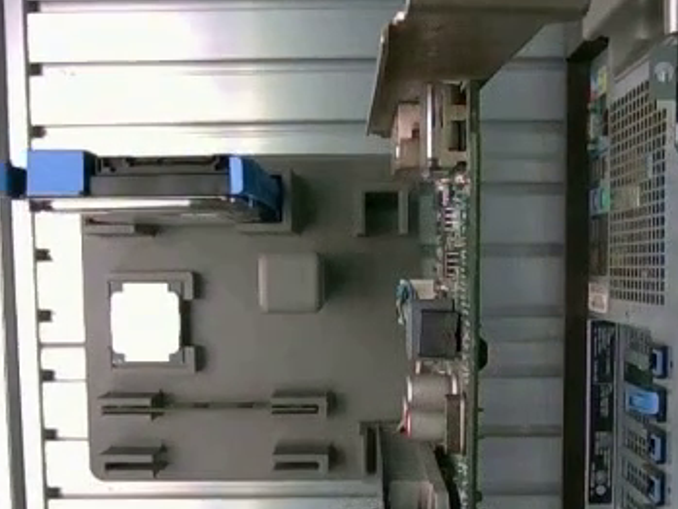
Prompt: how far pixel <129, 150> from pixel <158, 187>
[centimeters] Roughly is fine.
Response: About 17 cm apart.

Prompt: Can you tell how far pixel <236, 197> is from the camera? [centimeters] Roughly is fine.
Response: It's 36 cm away.

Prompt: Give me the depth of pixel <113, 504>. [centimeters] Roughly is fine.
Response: I'd say 51 cm.

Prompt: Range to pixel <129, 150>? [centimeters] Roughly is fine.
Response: Estimated at 51 cm.

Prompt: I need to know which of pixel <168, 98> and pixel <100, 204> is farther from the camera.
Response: The more distant is pixel <168, 98>.

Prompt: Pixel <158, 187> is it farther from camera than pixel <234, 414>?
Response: No

